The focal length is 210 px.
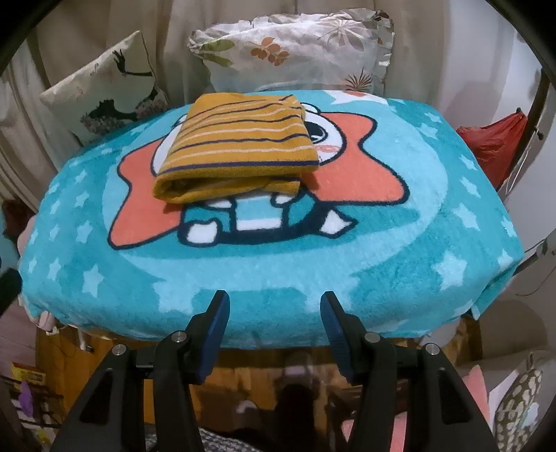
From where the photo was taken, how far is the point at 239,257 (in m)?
0.226

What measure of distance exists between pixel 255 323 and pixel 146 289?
0.133 metres

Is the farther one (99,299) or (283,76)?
(283,76)

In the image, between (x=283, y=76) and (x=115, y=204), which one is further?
(x=283, y=76)

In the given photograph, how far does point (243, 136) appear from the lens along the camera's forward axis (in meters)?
0.247

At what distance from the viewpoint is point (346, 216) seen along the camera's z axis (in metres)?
0.244

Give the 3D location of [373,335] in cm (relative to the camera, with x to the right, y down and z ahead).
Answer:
(4.0, 3.9, 7.4)

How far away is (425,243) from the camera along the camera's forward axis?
216mm

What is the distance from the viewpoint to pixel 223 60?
0.357 metres

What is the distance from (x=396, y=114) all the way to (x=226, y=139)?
15.31 inches

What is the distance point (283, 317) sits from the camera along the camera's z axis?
0.197 metres

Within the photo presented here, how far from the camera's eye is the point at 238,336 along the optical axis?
0.665 feet

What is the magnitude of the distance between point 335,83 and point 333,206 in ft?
1.287

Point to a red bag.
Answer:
[493,146]

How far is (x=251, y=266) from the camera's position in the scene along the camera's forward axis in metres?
0.220

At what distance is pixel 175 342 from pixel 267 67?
53.6cm

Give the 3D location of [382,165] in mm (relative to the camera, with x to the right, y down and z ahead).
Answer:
(165, -113, 285)

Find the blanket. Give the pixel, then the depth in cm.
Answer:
(312, 274), 21.1 cm

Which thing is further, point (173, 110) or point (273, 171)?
point (173, 110)
